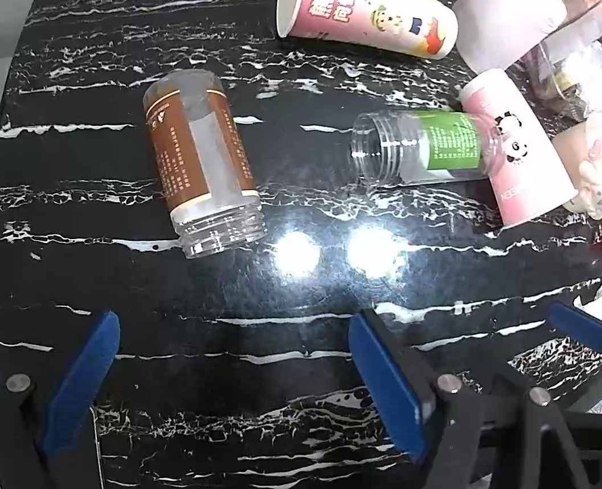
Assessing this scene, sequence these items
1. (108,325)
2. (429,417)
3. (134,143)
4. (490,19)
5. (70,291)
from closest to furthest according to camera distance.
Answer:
(429,417)
(108,325)
(70,291)
(134,143)
(490,19)

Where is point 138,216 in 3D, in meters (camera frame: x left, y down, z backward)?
(0.122, -0.020, -0.244)

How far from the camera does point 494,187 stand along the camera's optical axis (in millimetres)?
299

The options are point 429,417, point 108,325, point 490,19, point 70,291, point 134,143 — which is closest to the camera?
point 429,417

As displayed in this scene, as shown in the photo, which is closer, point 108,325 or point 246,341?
point 108,325

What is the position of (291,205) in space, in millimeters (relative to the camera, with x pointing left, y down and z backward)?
(7, -30, -272)

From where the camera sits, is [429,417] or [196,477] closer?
[429,417]

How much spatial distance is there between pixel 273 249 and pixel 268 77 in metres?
0.148

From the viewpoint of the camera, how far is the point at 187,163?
19.8 centimetres

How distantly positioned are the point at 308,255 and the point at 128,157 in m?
0.162

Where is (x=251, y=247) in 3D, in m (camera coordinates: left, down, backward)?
(0.037, 0.002, -0.262)

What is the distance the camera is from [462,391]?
80 mm

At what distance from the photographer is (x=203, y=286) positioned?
0.252 metres

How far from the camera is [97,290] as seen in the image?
0.232 m

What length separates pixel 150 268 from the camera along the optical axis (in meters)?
0.243

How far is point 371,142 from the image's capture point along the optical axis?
0.257 meters

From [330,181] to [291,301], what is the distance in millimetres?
100

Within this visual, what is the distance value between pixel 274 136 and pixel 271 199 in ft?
0.172

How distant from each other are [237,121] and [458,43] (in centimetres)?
28.2

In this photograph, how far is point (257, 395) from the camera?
0.833 ft

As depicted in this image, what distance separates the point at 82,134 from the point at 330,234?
0.722 feet

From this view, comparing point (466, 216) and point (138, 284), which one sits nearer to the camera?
point (138, 284)

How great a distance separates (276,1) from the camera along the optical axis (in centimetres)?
28.8
